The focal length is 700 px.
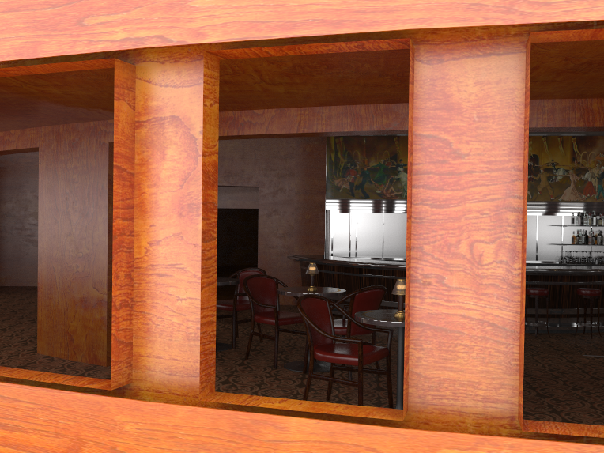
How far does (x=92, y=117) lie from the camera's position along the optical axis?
20.3ft

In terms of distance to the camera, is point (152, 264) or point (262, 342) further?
point (262, 342)

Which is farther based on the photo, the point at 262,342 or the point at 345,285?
the point at 345,285

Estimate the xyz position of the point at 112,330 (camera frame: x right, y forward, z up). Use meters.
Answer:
(-0.82, 3.02, -0.45)

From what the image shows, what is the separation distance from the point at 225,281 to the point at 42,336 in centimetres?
190

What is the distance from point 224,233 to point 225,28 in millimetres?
24741

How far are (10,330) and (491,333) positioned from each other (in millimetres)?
6970

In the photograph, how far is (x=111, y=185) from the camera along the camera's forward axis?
6.38 metres

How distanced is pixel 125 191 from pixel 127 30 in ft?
2.26

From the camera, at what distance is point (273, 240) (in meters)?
14.5

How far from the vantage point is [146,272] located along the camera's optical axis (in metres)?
3.14

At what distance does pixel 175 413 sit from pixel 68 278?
416 centimetres

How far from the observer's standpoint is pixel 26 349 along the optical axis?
7081mm

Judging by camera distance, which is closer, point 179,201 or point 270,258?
point 179,201

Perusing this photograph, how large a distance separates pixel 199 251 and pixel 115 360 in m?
0.61

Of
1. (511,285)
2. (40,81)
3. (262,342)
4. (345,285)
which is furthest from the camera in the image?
(345,285)

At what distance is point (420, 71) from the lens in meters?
2.78

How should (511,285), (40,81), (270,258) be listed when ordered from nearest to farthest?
1. (511,285)
2. (40,81)
3. (270,258)

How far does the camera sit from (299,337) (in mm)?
8179

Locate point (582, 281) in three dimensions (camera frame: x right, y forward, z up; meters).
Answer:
(4.60, 11.61, -0.90)

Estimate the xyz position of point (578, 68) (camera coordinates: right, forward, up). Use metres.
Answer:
(1.56, 4.02, 0.90)

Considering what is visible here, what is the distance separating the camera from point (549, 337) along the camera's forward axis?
11.0m

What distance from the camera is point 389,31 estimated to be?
2815 millimetres
